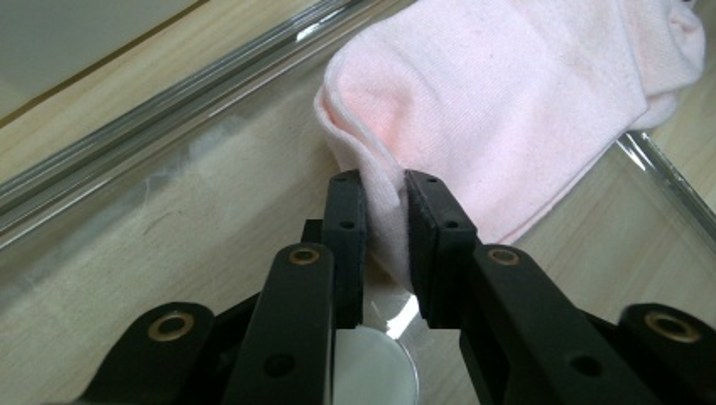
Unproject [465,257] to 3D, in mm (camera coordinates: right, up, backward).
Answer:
(21, -11, -71)

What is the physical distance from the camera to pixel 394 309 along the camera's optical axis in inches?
4.60

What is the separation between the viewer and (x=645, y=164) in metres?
0.153

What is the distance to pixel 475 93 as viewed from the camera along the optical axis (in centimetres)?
11.5

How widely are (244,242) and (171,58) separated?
2.51 inches

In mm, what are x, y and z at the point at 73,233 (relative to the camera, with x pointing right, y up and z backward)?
(-79, -9, -101)

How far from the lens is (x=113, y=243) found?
103 mm

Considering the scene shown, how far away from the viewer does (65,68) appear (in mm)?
100

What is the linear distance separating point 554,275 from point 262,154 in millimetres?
111

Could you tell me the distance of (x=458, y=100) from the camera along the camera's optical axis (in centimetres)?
11.2

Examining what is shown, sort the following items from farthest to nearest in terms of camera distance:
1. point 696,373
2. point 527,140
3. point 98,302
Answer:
point 527,140, point 98,302, point 696,373

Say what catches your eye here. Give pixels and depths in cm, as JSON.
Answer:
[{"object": "sock", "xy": [507, 108], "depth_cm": 11.9}]

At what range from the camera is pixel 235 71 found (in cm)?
12.0

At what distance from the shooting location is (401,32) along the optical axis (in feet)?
0.363

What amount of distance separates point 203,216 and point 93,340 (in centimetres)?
4.3

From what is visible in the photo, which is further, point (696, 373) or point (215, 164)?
point (215, 164)

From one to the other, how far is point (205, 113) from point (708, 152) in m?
0.211
